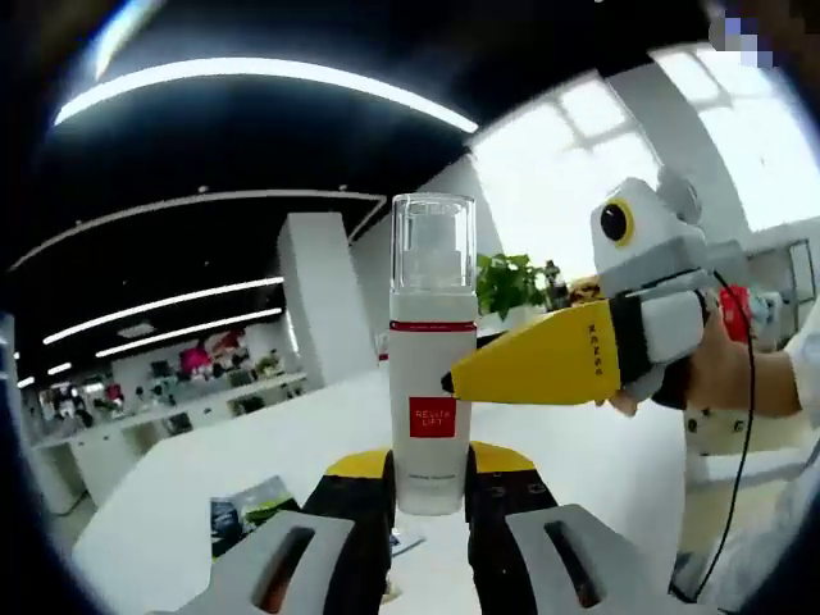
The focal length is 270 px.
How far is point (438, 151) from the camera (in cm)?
261.8
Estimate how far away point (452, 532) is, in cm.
16.2
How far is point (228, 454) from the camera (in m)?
0.399
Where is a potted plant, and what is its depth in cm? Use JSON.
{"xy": [510, 297], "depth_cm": 93.8}
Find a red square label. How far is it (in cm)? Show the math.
Pixel: (431, 413)
Opposite edges: (410, 417), (455, 417)
Size in the image = 455 - 410 = 45 px
Actual size ≈ 1.5 cm
Depth = focal length * actual size / size in the image = 270 * 1.5 / 45 = 9.0 cm
